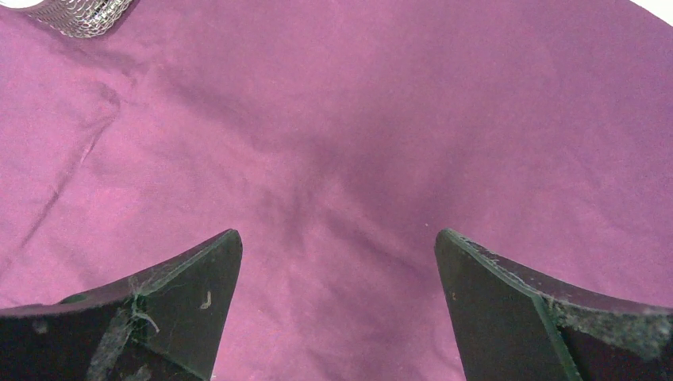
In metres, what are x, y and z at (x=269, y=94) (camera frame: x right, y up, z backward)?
(-0.059, 0.084, -0.290)

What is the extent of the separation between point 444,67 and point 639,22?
0.184 metres

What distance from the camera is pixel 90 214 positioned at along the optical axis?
277 mm

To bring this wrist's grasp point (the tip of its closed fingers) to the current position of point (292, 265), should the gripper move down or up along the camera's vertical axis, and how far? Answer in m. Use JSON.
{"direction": "down", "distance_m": 0.040}

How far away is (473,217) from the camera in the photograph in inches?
11.34

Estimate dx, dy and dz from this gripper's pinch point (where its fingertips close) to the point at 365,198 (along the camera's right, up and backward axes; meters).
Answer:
(0.022, 0.015, -0.137)

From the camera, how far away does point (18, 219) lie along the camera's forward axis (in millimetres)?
275

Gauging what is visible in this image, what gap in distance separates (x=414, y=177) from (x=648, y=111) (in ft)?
0.714

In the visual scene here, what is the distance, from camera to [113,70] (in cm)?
28.6

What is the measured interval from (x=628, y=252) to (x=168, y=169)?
1.294ft

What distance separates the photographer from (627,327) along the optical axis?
0.165 feet

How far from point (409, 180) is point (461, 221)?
2.19 inches

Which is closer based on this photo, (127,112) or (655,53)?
(127,112)

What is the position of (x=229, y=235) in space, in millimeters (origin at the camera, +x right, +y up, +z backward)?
(-44, -16, -136)

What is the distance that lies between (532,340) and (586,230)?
274mm

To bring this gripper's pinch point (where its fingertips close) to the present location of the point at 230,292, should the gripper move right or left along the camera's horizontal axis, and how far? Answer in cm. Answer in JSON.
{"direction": "left", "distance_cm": 4.3}

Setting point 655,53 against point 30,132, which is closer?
point 30,132

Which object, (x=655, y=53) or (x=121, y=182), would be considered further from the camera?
(x=655, y=53)

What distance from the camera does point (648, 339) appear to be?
4.7 centimetres

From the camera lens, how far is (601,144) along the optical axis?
0.296 meters

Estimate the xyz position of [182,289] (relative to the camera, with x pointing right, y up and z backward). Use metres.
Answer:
(-0.044, -0.026, -0.094)

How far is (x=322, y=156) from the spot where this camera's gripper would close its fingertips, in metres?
0.147

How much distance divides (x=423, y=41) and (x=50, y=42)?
1.039ft

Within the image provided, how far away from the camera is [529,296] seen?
7.7 centimetres

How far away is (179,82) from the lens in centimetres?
28.7
